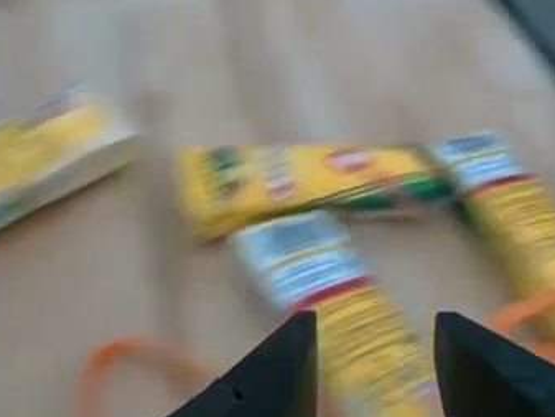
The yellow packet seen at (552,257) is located 10.8 centimetres from the end effector's fingertips.
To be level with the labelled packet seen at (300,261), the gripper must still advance 5.9 centimetres.
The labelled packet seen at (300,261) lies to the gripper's left.
